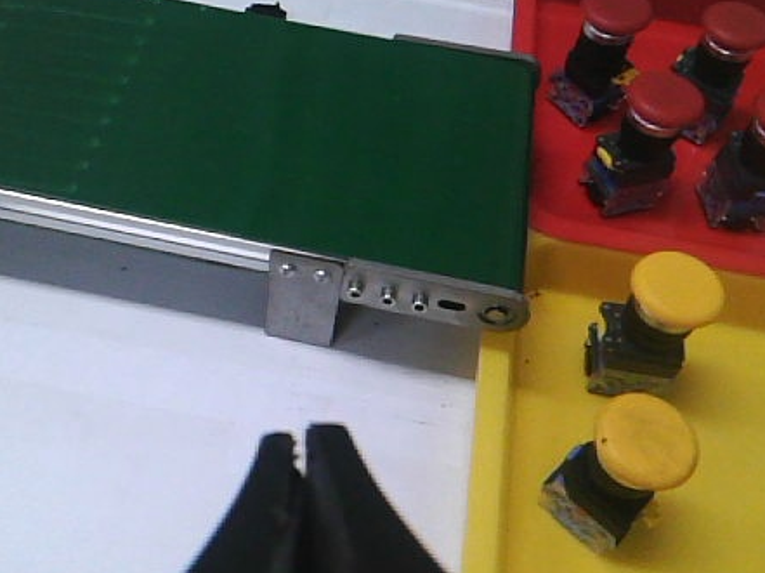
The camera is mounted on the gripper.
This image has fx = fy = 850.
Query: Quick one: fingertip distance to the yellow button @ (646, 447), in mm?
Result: 241 millimetres
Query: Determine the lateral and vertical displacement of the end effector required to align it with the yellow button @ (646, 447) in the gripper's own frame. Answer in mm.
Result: Right by 125 millimetres and down by 105 millimetres
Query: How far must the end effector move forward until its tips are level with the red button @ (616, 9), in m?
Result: 0.390 metres
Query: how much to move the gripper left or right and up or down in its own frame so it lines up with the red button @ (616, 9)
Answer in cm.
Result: Right by 16.8 centimetres and up by 3.6 centimetres
